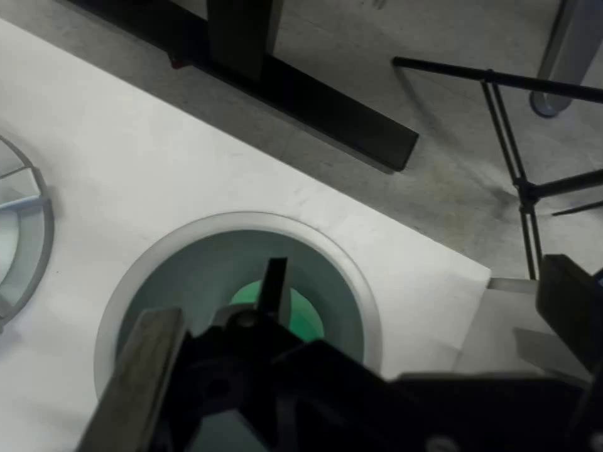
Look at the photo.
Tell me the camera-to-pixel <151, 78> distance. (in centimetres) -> 106.9
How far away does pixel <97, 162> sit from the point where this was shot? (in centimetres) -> 30.2
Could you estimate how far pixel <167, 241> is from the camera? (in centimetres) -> 29.6
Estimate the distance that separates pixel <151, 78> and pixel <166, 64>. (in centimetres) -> 4.8
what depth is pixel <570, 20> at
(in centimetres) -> 114.0
